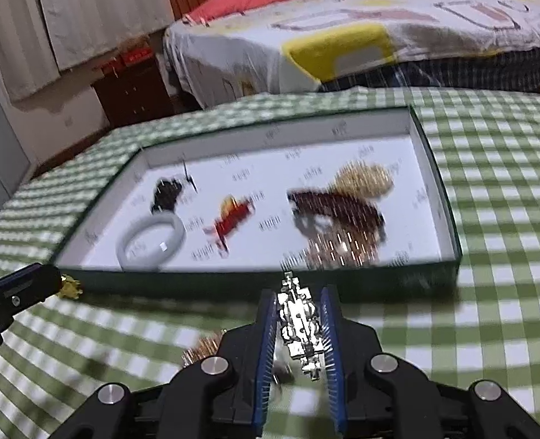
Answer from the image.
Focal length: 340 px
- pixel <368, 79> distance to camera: 563mm.
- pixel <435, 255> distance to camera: 200mm.
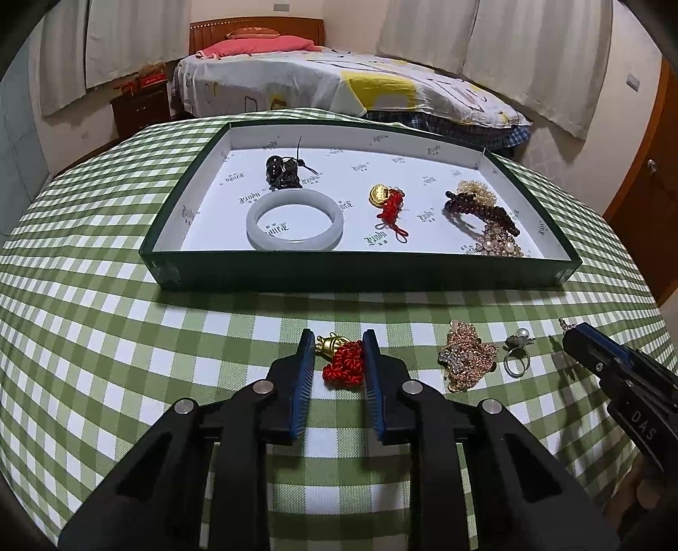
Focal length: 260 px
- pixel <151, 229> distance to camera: 118mm.
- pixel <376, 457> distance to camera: 93mm.
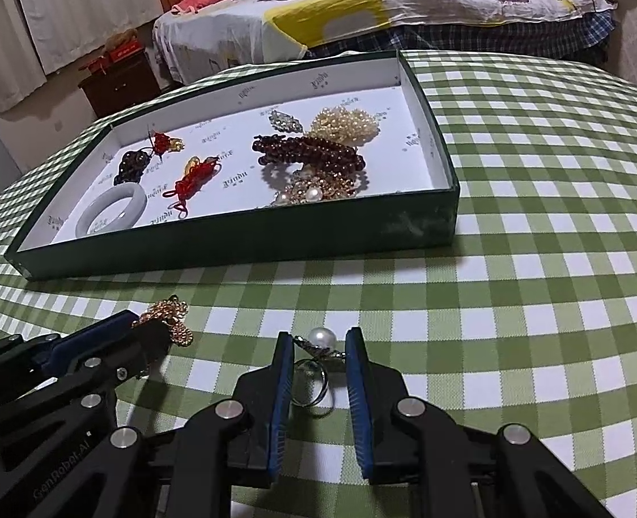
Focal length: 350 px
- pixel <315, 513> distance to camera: 92mm.
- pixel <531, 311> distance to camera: 122mm.
